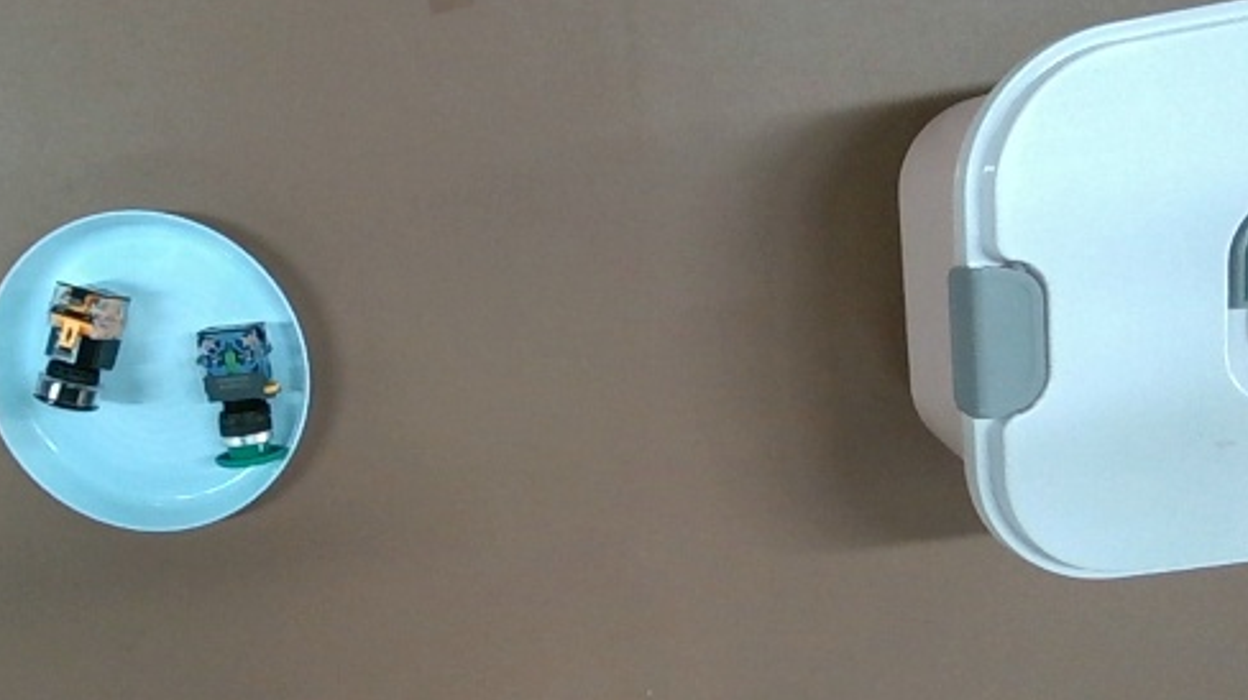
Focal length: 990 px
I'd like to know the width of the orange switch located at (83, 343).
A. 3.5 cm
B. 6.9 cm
A
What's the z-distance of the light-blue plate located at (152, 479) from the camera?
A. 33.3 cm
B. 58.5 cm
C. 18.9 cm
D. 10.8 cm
B
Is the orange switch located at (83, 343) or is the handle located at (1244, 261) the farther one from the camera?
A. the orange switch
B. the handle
A
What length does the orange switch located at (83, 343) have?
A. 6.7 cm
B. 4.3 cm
A
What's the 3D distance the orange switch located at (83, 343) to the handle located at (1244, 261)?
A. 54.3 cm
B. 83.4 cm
A
